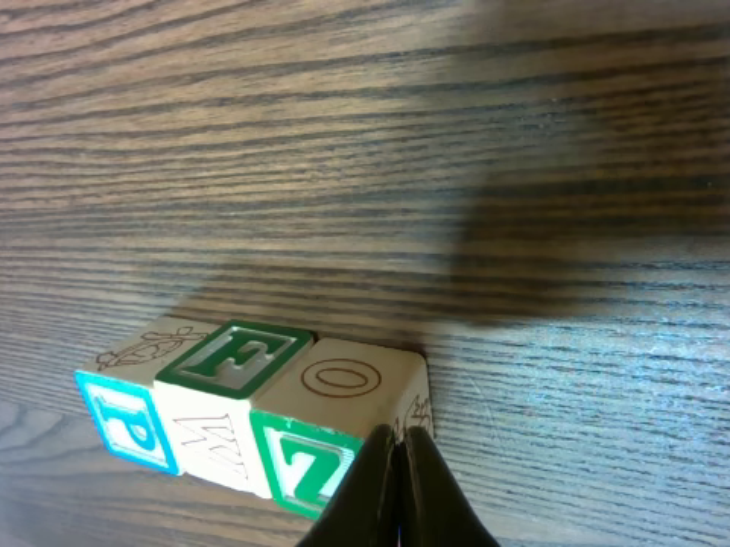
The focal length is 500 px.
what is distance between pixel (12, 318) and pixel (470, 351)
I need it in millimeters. 185 millimeters
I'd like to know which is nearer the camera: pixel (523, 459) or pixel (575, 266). pixel (575, 266)
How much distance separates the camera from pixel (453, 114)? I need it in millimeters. 91 millimeters
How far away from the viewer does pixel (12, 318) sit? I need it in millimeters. 201 millimeters
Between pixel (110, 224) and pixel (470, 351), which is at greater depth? pixel (110, 224)
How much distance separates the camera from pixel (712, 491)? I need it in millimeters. 99 millimeters
